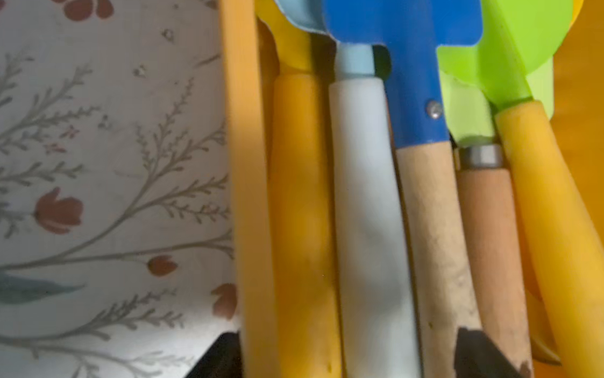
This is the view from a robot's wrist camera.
Give the depth of the point at (x=554, y=200) relative to the camera. (in centimetres) Leave out the unit.
11.5

Roughly how far is the point at (x=575, y=201) from the point at (x=196, y=209) in the actual scene, in centimetres? Leave out the unit.
12.8

Find the distance between the point at (x=129, y=312) and the point at (x=554, y=200). (in centimetres) Leave out the unit.
14.1

From where this photo was taken, how far away is the point at (x=129, y=312), in centimetres? Leave out the unit.
12.0

How far does the point at (x=410, y=20) lie from the point of view of this shot, in centimetres? Leave out the unit.
10.4

Check: the point at (x=196, y=209) nearer than 31 centimeters to camera? Reply YES or NO.
YES

